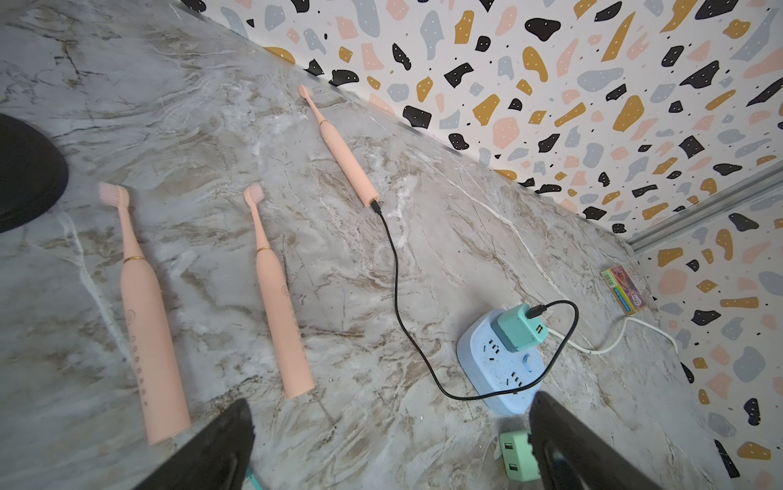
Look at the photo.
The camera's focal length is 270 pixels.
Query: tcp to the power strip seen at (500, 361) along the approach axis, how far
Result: 171mm
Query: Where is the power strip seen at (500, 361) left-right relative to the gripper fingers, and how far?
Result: 132mm to the right
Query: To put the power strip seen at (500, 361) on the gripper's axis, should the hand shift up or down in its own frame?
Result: down
